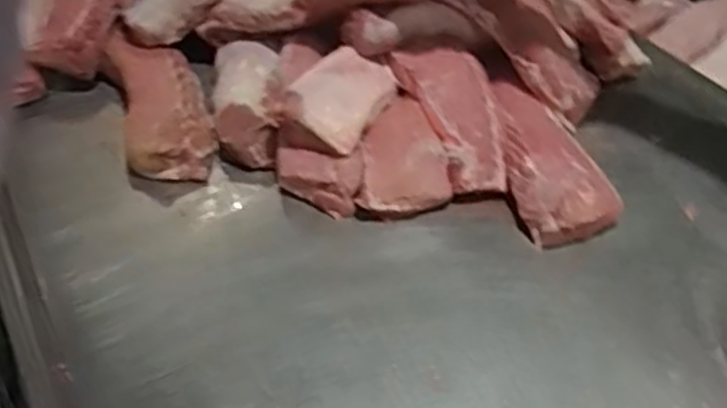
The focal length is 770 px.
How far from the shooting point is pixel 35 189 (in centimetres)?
102.4

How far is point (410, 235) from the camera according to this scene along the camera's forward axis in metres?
1.028

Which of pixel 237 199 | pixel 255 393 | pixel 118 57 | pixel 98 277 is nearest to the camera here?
pixel 255 393

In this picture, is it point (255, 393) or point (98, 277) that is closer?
point (255, 393)

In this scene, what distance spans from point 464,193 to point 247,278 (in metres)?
0.325

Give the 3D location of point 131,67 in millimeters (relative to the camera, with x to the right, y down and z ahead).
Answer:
(-376, -221, 1239)

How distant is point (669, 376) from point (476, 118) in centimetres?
44.3

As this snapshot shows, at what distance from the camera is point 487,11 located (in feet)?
3.759

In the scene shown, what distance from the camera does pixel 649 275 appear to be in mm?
988

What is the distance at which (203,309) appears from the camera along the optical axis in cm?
92.0

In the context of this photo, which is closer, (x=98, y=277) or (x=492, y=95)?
(x=98, y=277)

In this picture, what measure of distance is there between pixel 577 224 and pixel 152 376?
22.26 inches

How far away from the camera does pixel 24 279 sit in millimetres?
908

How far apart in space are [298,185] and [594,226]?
406mm

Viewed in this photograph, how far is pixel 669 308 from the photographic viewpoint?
94.3 centimetres

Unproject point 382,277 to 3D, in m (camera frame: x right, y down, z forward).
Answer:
(0.024, 0.093, 0.968)

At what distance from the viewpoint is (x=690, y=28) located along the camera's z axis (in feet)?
5.526

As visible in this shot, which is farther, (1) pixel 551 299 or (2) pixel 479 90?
(2) pixel 479 90

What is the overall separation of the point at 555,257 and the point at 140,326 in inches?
21.07

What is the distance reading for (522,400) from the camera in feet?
2.766

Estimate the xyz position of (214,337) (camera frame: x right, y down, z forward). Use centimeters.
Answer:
(-17.4, 15.6, 89.5)

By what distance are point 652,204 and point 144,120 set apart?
0.748 metres

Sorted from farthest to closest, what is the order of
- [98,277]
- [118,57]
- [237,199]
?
[118,57] > [237,199] > [98,277]
